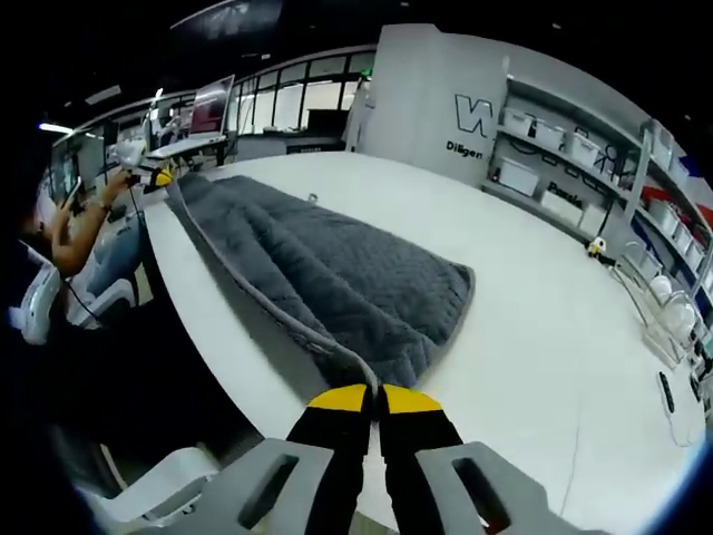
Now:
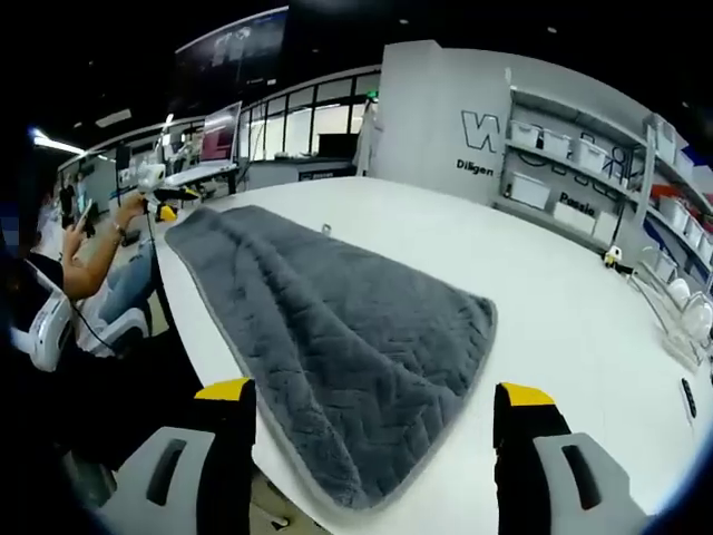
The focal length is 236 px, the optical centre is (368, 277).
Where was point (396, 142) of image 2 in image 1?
[386, 120]
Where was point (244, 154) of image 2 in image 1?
[233, 128]
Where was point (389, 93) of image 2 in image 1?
[383, 72]
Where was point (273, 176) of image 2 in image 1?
[261, 149]
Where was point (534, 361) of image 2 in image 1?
[510, 325]
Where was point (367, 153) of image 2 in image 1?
[356, 130]
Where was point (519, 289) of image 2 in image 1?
[498, 262]
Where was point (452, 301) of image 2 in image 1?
[433, 266]
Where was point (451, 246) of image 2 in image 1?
[435, 219]
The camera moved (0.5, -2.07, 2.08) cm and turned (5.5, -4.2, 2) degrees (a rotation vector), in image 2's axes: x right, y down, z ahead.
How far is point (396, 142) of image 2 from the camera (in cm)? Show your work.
In image 1: (386, 120)
Lens distortion: too large to triangulate
Estimated depth: about 264.2 cm
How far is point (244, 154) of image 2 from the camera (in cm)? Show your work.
In image 1: (233, 128)
Lens distortion: too large to triangulate
Estimated depth: about 555.3 cm
